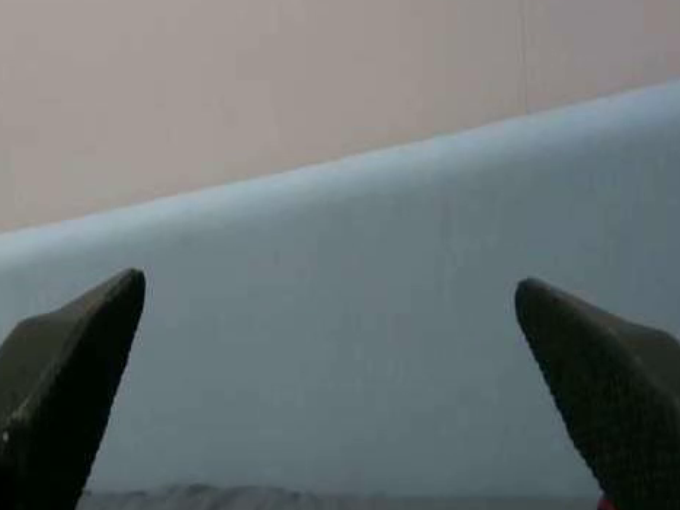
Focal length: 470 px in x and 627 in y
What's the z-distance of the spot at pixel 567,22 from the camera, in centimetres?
47.2
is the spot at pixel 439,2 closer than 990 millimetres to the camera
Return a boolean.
True
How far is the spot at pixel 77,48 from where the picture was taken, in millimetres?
559
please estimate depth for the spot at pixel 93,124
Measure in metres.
0.569
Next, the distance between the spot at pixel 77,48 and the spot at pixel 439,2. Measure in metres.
0.425
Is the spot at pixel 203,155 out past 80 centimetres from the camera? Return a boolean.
False
